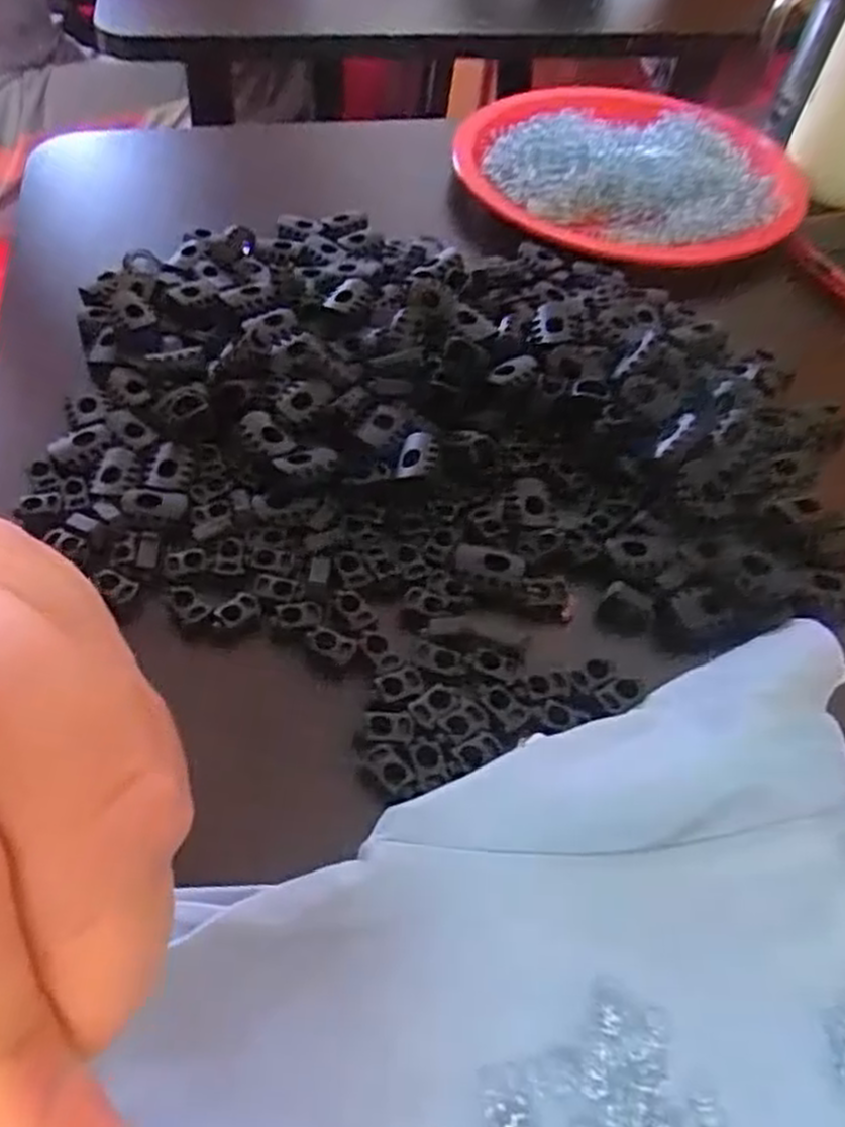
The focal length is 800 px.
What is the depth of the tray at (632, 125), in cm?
36.9
